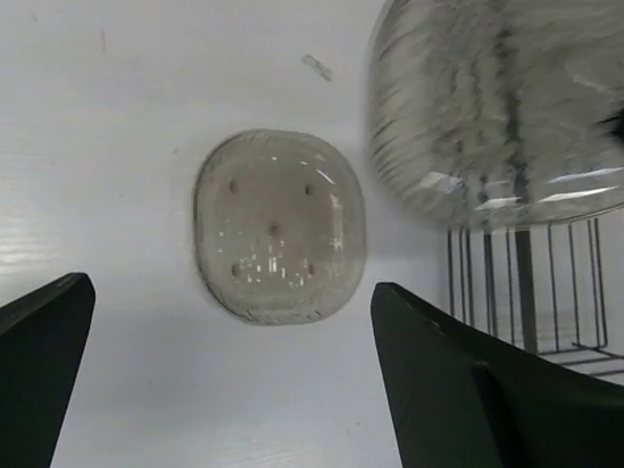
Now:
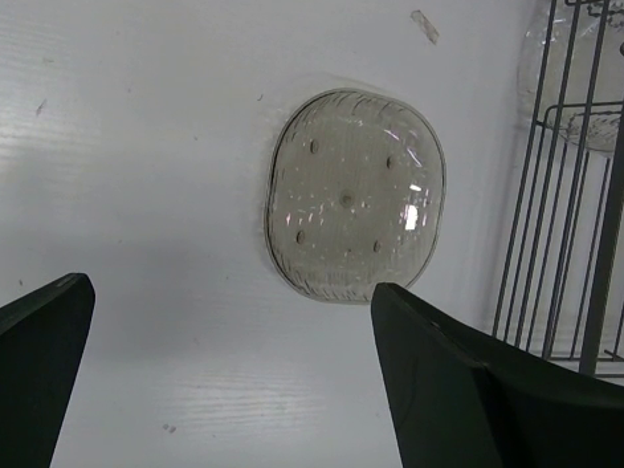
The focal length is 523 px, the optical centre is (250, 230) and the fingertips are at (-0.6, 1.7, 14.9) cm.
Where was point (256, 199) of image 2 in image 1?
[187, 242]
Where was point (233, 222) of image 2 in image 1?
[169, 266]
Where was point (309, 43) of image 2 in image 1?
[211, 96]
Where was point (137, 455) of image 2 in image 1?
out of view
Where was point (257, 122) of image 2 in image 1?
[176, 173]
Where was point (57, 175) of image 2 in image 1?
out of view
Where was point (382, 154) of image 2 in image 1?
[299, 183]
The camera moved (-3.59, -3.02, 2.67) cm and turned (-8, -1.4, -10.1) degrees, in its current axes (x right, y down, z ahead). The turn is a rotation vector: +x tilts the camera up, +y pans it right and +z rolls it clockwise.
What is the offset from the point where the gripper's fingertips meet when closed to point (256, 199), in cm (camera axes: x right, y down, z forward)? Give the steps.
Same point in image 1: (187, 242)
Lens distortion: small
With the camera's turn undone = (187, 242) rotated by (8, 1.4, 10.1) degrees = (205, 159)
Parallax in x = 205 − 256 = -51 px
Pixels from centre = 205 − 250 = -45 px
Depth = (focal length × move right − pixels from centre × move ahead) / parallax = (523 × (-3.59) − (-45) × 2.67) / (-51) = (-1877.57 − (-120.15)) / (-51) = -1757.42 / (-51) = 34.5 cm
Right of the camera = (x − centre x) × depth / focal length = (256 − 250) × 34.5 / 523 = 0.4 cm
Down from the camera = (y − centre y) × depth / focal length = (199 − 230) × 34.5 / 523 = -2.0 cm
From the fingertips = (right, down, depth) − fingertips = (0.4, -2.0, 34.5) − (-0.6, 1.7, 14.9) = (1.0, -3.7, 19.6) cm
Would the fingertips close on that exact spot? no
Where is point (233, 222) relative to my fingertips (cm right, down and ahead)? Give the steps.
Same point in image 1: (169, 266)
Lens distortion: small
With the camera's turn undone = (169, 266) rotated by (8, 1.4, 10.1) degrees = (183, 180)
Parallax in x = 183 − 233 = -50 px
Pixels from centre = 183 − 250 = -67 px
Depth = (focal length × move right − pixels from centre × move ahead) / parallax = (523 × (-3.59) − (-67) × 2.67) / (-50) = (-1877.57 − (-178.89)) / (-50) = -1698.68 / (-50) = 34.0 cm
Right of the camera = (x − centre x) × depth / focal length = (233 − 250) × 34.0 / 523 = -1.1 cm
Down from the camera = (y − centre y) × depth / focal length = (222 − 230) × 34.0 / 523 = -0.5 cm
From the fingertips = (right, down, depth) − fingertips = (-1.1, -0.5, 34.0) − (-0.6, 1.7, 14.9) = (-0.5, -2.2, 19.1) cm
Would the fingertips close on that exact spot? no
